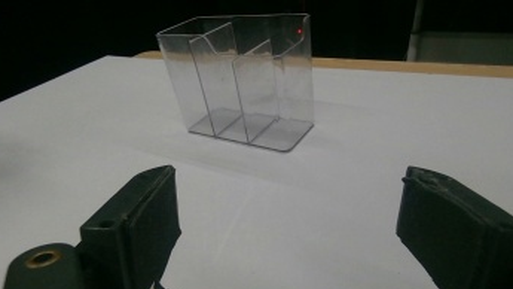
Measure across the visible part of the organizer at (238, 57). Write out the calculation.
Actual size: about 13.2 cm
Edges: (173, 87), (312, 81)
Size in pixels = sqrt((312 - 173)^2 + (87 - 81)^2) = 139 px
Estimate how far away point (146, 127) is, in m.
0.372
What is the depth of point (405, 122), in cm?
30.0
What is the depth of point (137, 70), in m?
0.547
